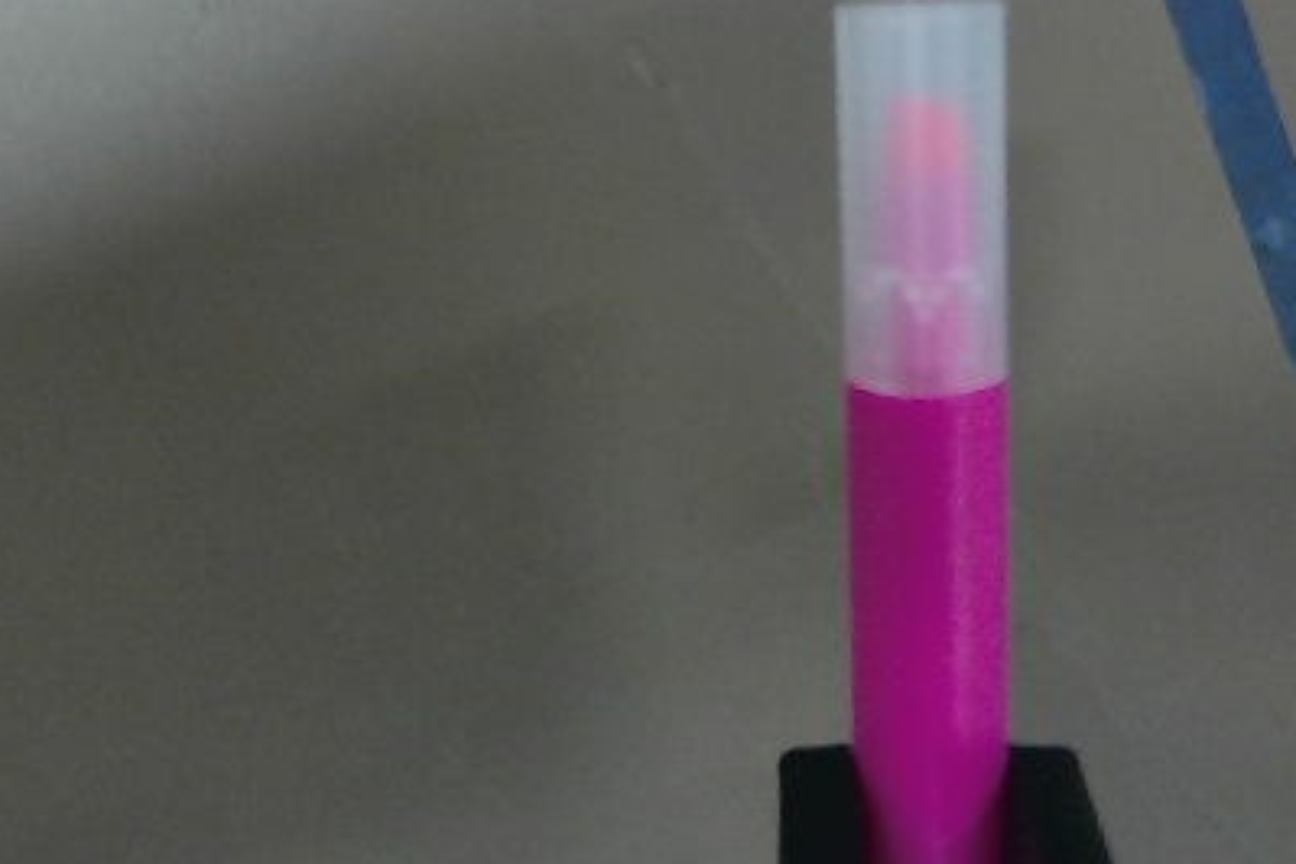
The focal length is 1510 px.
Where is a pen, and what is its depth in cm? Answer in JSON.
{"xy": [920, 66], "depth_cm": 14.6}
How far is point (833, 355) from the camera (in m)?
0.21
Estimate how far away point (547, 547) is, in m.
0.21
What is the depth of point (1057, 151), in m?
0.21
